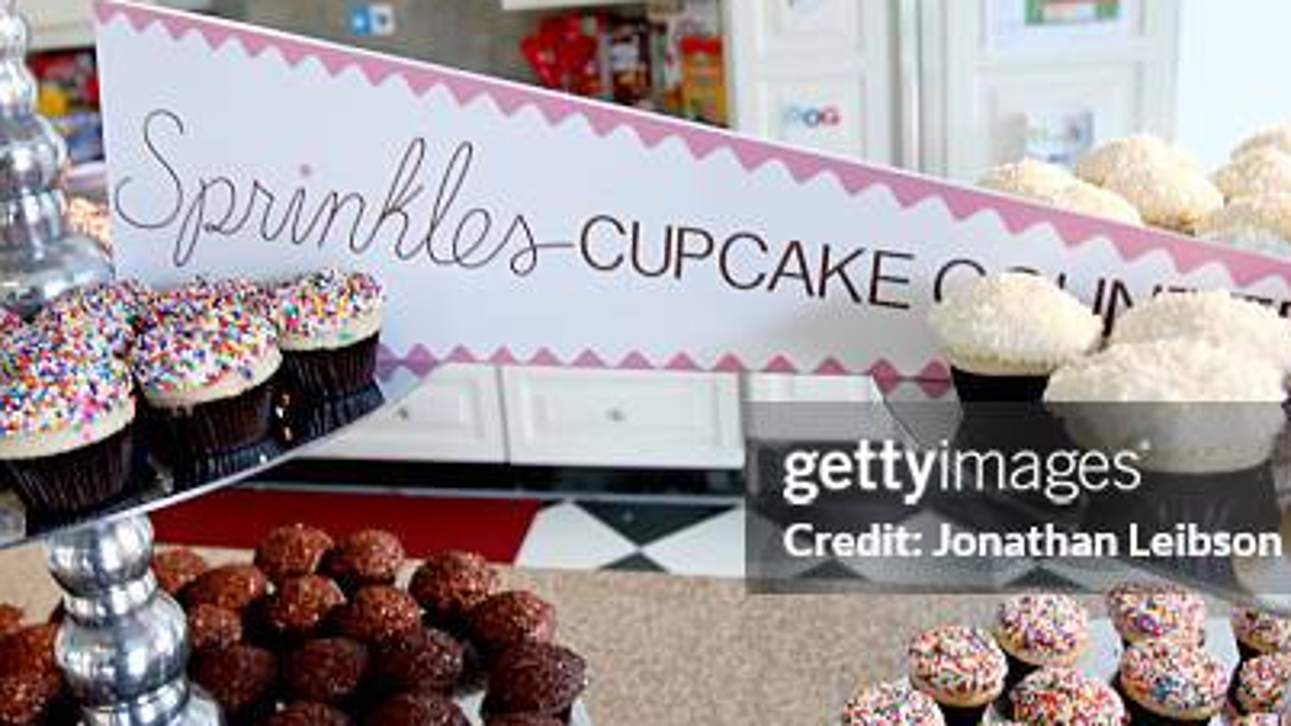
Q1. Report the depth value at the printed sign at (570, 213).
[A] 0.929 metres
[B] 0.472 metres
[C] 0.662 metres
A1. [C] 0.662 metres

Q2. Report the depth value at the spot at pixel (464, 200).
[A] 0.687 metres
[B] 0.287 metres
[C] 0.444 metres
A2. [A] 0.687 metres

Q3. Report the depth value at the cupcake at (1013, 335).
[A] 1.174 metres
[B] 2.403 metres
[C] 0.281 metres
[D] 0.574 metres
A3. [D] 0.574 metres

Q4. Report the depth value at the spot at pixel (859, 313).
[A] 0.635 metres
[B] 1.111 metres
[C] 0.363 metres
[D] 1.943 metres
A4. [A] 0.635 metres

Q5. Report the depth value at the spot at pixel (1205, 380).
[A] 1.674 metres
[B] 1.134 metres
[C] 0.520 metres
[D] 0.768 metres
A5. [C] 0.520 metres

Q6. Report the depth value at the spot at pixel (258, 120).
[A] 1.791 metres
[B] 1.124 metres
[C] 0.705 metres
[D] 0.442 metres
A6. [C] 0.705 metres

